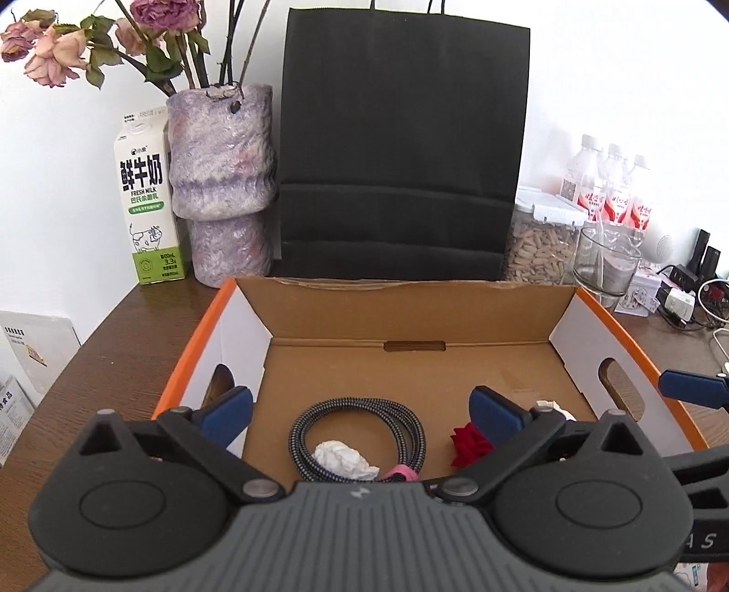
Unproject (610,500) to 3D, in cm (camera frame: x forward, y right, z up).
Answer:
(4.4, 4.8, -3.8)

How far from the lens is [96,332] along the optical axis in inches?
12.19

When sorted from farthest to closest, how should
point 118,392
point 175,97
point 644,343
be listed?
point 644,343, point 175,97, point 118,392

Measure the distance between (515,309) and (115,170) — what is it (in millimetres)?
595

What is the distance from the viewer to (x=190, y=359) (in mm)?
188

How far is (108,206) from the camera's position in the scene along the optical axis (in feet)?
1.44

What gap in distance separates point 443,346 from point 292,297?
0.483 ft

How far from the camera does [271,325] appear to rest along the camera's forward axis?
0.30 m

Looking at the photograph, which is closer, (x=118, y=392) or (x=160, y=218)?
(x=118, y=392)

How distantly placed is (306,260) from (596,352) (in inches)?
12.41

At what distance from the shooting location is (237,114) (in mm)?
293

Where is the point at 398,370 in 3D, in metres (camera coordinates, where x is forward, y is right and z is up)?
(0.290, 0.032, -0.057)

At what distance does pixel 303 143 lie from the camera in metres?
0.32

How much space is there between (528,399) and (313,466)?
188 mm

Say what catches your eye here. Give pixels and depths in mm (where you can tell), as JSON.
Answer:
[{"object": "open cardboard box", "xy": [410, 314], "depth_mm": 300}, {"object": "brown table", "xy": [105, 346], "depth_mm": 291}, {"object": "coiled cable", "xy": [360, 410]}]

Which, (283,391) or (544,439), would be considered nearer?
(544,439)

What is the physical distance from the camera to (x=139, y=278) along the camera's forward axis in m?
0.40

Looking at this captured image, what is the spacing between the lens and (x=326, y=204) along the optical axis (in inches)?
13.71
